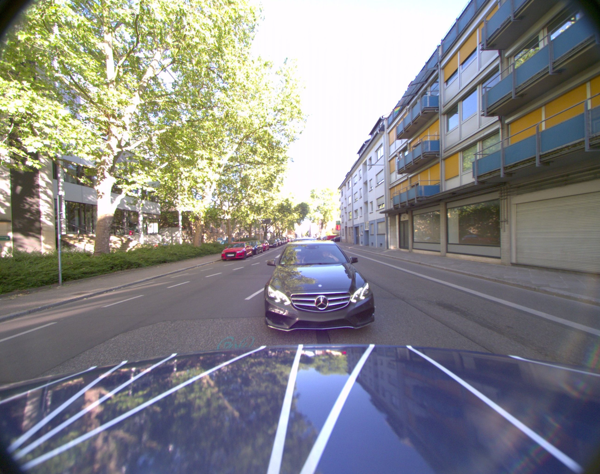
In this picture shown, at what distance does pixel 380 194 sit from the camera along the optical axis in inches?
917

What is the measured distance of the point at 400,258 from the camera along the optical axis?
14.7 metres

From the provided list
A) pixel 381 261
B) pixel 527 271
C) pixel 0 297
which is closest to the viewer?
pixel 0 297

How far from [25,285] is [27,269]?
34.1 inches

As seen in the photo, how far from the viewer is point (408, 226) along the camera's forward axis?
57.9 feet

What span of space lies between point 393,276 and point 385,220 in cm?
1378

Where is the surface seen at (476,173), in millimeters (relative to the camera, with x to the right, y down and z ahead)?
(7223, -2696, 8662)

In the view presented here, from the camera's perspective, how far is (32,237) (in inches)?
513

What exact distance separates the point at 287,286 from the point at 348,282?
109 cm

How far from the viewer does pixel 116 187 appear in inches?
420

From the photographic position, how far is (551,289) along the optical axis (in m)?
5.88

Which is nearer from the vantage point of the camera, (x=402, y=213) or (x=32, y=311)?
(x=32, y=311)

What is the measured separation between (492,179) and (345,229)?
118 feet

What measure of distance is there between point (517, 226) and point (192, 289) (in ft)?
42.5

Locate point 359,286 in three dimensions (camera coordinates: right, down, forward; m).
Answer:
(1.00, 0.81, 3.63)

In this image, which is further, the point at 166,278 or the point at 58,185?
the point at 58,185

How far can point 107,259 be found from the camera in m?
9.79

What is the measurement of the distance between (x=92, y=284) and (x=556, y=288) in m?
15.6

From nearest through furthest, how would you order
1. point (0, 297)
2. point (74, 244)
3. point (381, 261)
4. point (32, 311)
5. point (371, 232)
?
point (32, 311), point (0, 297), point (381, 261), point (74, 244), point (371, 232)

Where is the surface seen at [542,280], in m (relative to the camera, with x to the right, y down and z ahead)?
(7.84, 1.33, 6.86)

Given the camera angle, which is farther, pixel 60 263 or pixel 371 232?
pixel 371 232

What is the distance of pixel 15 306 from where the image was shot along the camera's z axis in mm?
5835

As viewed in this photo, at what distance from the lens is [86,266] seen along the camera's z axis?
8857mm
